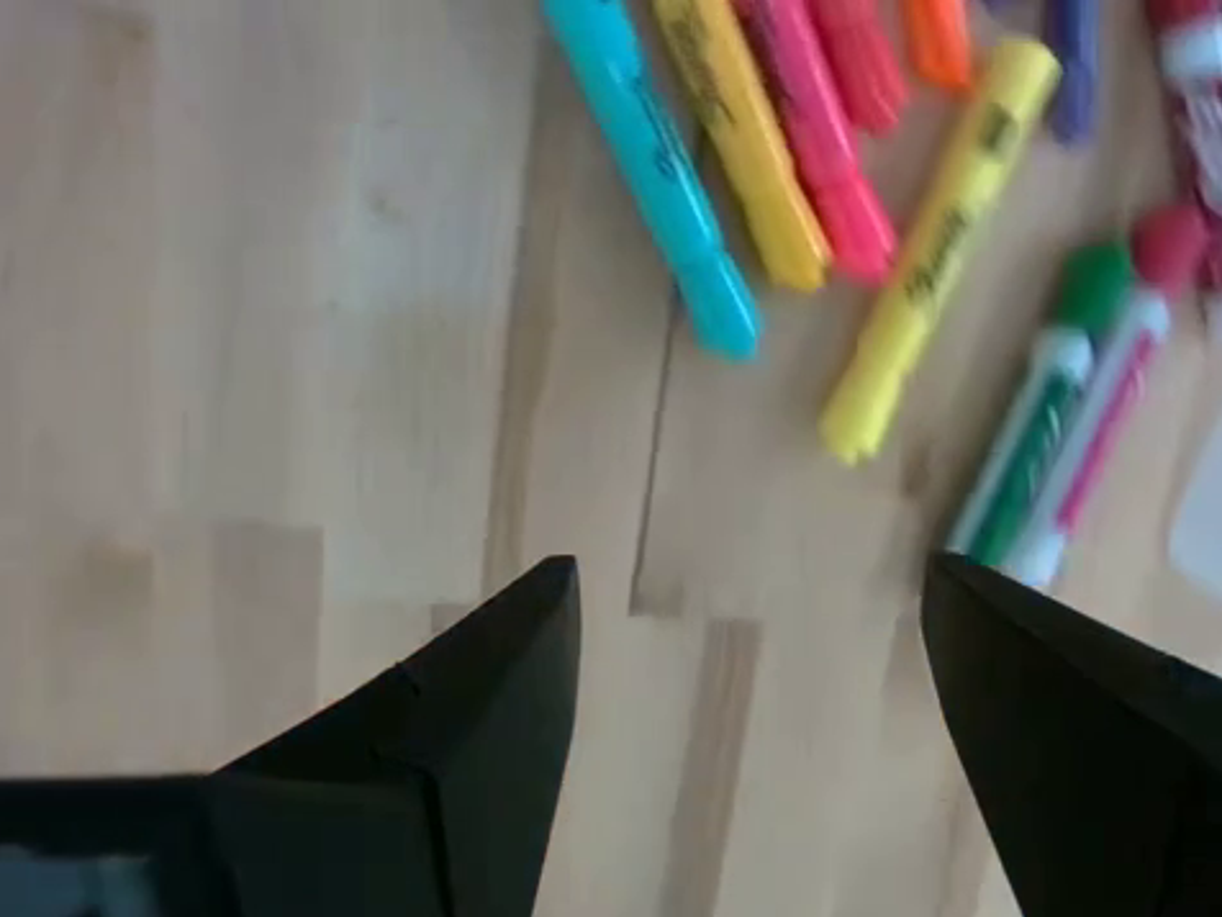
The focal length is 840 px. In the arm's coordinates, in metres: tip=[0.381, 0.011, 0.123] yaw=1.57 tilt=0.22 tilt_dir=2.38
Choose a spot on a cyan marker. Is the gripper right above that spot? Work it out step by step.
Cyan marker: at (650, 170)
Where the gripper would land: (652, 430)
Offset right in the picture ≈ -0.002 m
Offset up in the picture ≈ 0.068 m
Picture right, in the arm's axes = (cos(yaw), sin(yaw)) = (cos(1.57), sin(1.57)) = (0.001, 1.000)
Picture up, in the arm's axes = (-sin(yaw), cos(yaw)) = (-1.000, 0.001)
Move = offset right × picture right + offset up × picture up = -0.002 × (0.001, 1.000) + 0.068 × (-1.000, 0.001) = (-0.068, -0.002) m
New position = tip + move = (0.381, 0.011) + (-0.068, -0.002) = (0.313, 0.009) m
Distance to move = √((-0.068)² + (-0.002)²) = 0.068 m
Lined up (within 0.02 m)? 0.068 ≥ 0.02, so no
